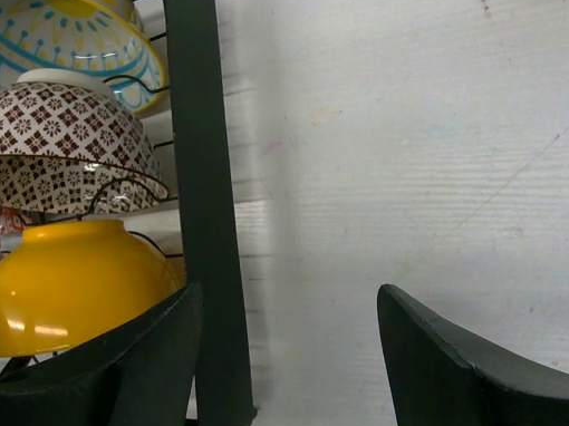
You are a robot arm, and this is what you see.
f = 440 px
end effector to the yellow bowl at [77, 280] axial: 3.5 cm
the light blue patterned bowl at [8, 26] left/right from fingers: 17.2 cm left
the small brown patterned bowl at [45, 143] axial distance ahead of gripper: 7.8 cm
